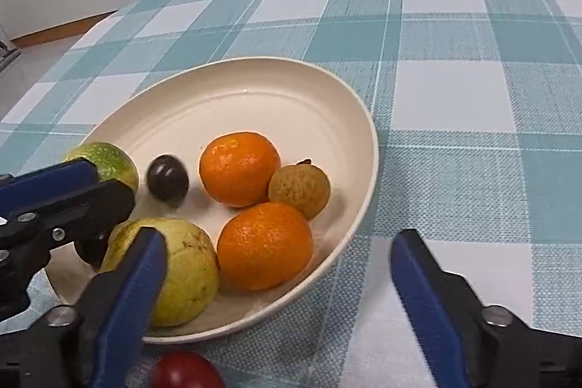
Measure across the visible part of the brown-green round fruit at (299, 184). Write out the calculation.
Actual size ≈ 2.8 cm
Edge pixels: (275, 172), (328, 200)
Size in pixels = √((328 − 275)² + (200 − 172)²) = 60 px
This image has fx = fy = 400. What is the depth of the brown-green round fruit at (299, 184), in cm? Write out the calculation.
Distance from the camera = focal length × actual size ÷ size in pixels = 400 × 2.8 ÷ 60 = 18.7 cm
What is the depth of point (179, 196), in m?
0.218
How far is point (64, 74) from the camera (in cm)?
42.6
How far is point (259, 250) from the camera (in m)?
0.150
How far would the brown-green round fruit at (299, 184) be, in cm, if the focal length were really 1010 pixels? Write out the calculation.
Distance from the camera = focal length × actual size ÷ size in pixels = 1010 × 2.8 ÷ 60 = 47.1 cm
